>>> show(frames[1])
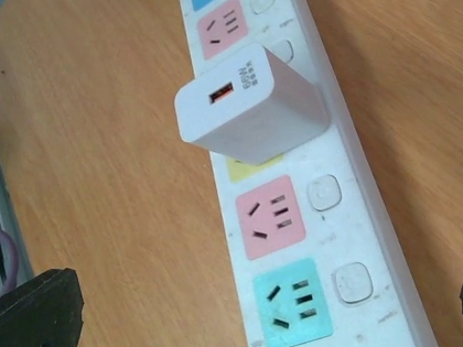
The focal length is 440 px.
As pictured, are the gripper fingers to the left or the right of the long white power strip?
Left.
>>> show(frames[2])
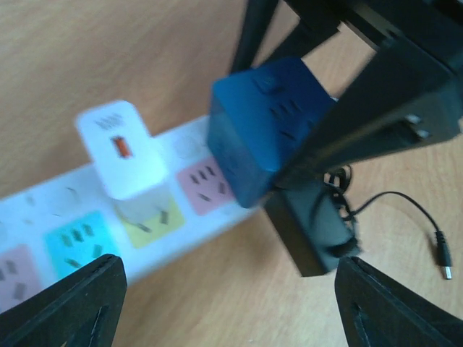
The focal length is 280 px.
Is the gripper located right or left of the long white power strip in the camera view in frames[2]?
Right.
